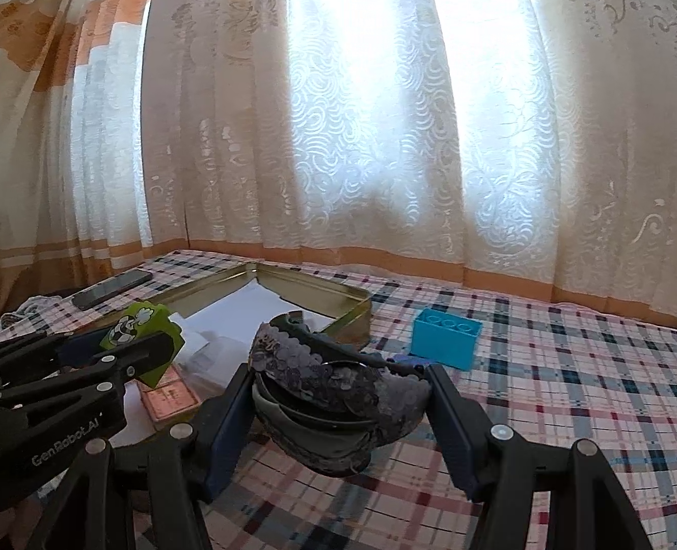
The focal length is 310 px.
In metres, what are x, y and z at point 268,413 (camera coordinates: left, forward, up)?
(0.023, 0.095, -0.046)

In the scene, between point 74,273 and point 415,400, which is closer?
point 415,400

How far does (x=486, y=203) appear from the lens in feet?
1.318

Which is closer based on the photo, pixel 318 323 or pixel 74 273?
pixel 318 323

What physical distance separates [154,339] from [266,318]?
0.217 metres

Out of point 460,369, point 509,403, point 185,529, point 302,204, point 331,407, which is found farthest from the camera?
point 302,204

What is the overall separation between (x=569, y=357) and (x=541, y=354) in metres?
0.037

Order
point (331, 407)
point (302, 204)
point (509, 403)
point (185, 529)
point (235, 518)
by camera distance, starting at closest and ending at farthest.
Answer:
point (185, 529), point (331, 407), point (235, 518), point (509, 403), point (302, 204)

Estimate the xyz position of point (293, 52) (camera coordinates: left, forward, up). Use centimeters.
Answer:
(7.2, 41.1, 36.3)

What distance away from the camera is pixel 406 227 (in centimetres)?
46.9

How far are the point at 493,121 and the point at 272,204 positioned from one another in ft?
1.276

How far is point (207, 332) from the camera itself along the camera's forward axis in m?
0.324

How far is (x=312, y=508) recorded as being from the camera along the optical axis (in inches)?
5.74

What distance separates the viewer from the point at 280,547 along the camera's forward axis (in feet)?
0.390

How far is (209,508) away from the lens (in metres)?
0.137

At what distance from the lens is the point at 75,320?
348mm

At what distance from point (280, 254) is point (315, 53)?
366mm

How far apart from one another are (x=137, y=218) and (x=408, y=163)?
0.704 m

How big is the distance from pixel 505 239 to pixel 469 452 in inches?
16.08

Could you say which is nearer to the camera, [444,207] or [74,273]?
[444,207]

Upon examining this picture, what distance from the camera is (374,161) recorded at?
18.95 inches

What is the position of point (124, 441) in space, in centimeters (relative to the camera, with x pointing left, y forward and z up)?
(15.7, 16.5, -12.0)

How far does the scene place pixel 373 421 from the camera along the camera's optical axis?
0.090m
